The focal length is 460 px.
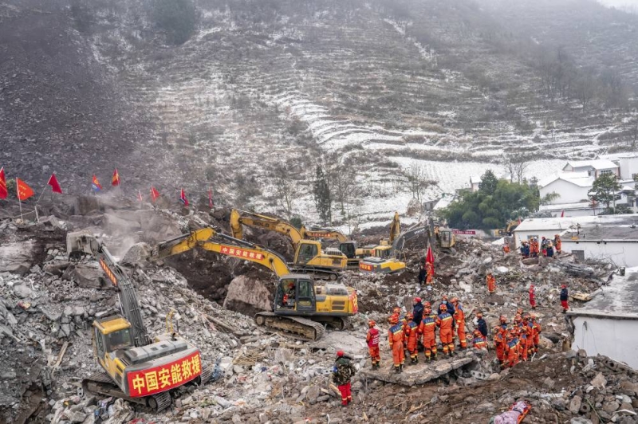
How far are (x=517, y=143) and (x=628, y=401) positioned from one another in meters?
55.8

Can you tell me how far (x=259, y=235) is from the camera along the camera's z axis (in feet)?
78.9

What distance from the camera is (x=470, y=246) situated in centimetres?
2550

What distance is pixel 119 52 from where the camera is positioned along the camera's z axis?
2554 inches

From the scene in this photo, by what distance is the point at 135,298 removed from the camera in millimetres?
10078

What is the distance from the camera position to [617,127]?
58.7 m

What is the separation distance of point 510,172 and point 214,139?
1240 inches

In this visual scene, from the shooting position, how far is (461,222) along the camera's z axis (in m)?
38.8

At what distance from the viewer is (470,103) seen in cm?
6612

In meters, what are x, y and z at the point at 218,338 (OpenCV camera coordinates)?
(-2.67, 3.34, 12.24)

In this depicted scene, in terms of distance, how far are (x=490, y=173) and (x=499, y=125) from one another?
84.8ft

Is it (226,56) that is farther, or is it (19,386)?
(226,56)

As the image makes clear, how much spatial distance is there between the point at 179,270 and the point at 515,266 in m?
14.1

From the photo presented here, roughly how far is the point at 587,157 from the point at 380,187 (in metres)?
26.7

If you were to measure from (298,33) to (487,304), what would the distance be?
69581 millimetres

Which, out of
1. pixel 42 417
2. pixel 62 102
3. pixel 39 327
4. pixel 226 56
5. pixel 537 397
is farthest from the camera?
pixel 226 56

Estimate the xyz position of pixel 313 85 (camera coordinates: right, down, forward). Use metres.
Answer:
(-0.71, -17.28, 63.28)

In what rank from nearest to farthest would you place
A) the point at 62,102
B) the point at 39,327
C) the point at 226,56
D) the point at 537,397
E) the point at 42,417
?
1. the point at 537,397
2. the point at 42,417
3. the point at 39,327
4. the point at 62,102
5. the point at 226,56

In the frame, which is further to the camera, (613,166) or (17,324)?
(613,166)

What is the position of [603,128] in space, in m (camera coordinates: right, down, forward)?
(36.40, -10.67, 59.25)

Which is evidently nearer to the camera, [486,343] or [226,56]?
[486,343]

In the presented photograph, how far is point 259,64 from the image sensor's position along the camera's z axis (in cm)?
6712

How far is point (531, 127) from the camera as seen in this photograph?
60781 millimetres
